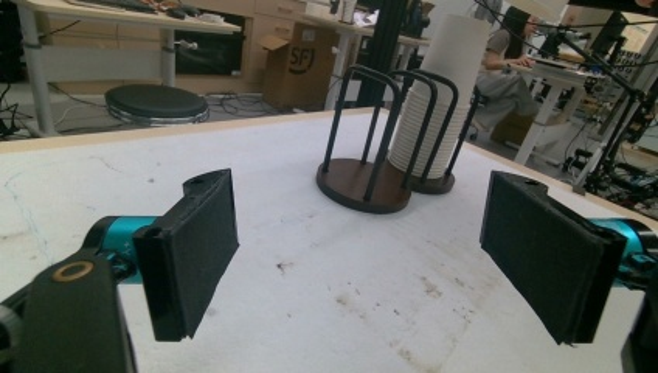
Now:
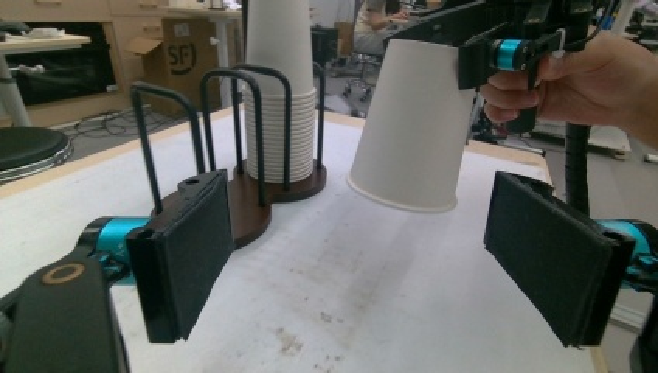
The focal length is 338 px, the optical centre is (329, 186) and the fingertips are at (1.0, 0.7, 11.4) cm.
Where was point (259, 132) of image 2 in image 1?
[424, 128]
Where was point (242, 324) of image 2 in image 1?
[394, 264]
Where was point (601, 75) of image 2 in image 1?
out of view
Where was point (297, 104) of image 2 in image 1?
[457, 114]
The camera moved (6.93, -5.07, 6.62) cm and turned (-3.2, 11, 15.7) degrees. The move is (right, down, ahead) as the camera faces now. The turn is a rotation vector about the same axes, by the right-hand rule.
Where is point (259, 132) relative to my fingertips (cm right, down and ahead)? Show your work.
In image 1: (424, 128)
Lens distortion: small
Corrected for the turn = (424, 128) rotated by (3.2, -11, -15.7) degrees = (337, 96)
Shift in x = 337 - 259 = 78 px
Pixels from centre = 337 - 329 = 8 px
Depth = (focal length * move right - pixels from centre * move ahead) / shift = (338 * 6.93 - 8 * 6.62) / 78 = (2342.34 - 52.96) / 78 = 2289.38 / 78 = 29.4 cm
Right of the camera = (x - centre x) * depth / focal length = (259 - 329) * 29.4 / 338 = -6.1 cm
Down from the camera = (y - centre y) * depth / focal length = (132 - 186) * 29.4 / 338 = -4.7 cm
Offset = (right, down, depth) - fingertips = (-6.1, -4.7, 29.4) - (1.0, 0.7, 11.4) = (-7.1, -5.4, 18.0) cm
Between the fingers? no
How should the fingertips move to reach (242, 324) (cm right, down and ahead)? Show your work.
In image 1: (394, 264)
Lens distortion: small
Corrected for the turn = (394, 264) rotated by (3.2, -11, -15.7) degrees = (344, 232)
Shift in x = 344 - 242 = 102 px
Pixels from centre = 344 - 329 = 15 px
Depth = (focal length * move right - pixels from centre * move ahead) / shift = (338 * 6.93 - 15 * 6.62) / 102 = (2342.34 - 99.3) / 102 = 2243.04 / 102 = 22.0 cm
Right of the camera = (x - centre x) * depth / focal length = (242 - 329) * 22.0 / 338 = -5.7 cm
Down from the camera = (y - centre y) * depth / focal length = (324 - 186) * 22.0 / 338 = 9.0 cm
Offset = (right, down, depth) - fingertips = (-5.7, 9.0, 22.0) - (1.0, 0.7, 11.4) = (-6.7, 8.3, 10.6) cm
Between the fingers? no
